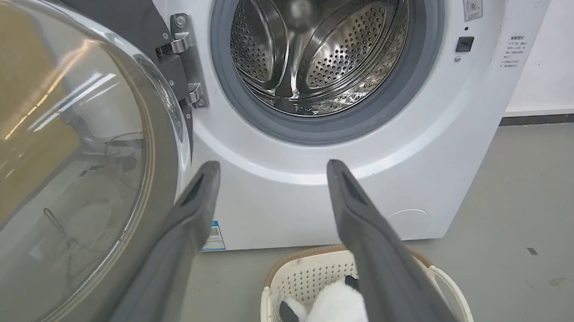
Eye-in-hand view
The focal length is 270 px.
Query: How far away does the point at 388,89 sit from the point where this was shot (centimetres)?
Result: 46.5 centimetres
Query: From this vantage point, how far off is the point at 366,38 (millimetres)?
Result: 692 millimetres
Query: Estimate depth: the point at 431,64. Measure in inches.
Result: 16.5 inches
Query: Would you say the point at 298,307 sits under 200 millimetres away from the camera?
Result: No
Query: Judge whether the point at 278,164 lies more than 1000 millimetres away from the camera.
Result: No
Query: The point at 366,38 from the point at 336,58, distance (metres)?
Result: 0.093 metres
